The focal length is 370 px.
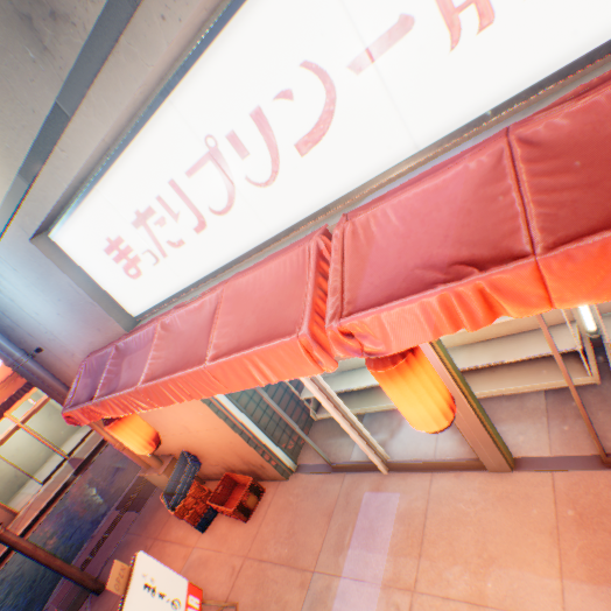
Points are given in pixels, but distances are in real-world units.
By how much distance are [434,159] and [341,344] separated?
1523mm

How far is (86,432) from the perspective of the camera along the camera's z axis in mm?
17764

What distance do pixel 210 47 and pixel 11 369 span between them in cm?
1742

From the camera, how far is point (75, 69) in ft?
10.2

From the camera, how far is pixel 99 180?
4092 millimetres

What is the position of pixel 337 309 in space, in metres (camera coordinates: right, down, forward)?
(0.22, 0.03, 2.46)

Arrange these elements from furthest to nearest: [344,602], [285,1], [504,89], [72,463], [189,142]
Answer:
[72,463] > [344,602] > [189,142] > [285,1] > [504,89]

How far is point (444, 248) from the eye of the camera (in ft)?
7.24

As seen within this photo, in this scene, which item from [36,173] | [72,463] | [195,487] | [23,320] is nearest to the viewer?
[36,173]

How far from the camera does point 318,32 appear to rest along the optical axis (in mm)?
2484

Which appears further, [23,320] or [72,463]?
[72,463]

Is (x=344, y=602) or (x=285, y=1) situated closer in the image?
(x=285, y=1)

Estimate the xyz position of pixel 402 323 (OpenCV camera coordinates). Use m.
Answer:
(0.57, 0.11, 2.14)

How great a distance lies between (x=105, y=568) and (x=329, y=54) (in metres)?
10.3

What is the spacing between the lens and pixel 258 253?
155 inches

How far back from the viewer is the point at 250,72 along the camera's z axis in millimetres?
2812

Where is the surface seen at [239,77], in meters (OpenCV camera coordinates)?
(-0.48, -1.68, 2.86)

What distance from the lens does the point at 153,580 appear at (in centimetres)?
472

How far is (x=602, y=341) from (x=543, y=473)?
1.86 meters

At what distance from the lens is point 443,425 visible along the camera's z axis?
118 inches

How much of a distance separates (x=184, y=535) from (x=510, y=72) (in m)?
8.58

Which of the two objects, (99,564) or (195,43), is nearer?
(195,43)

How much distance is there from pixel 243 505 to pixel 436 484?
3.51 metres
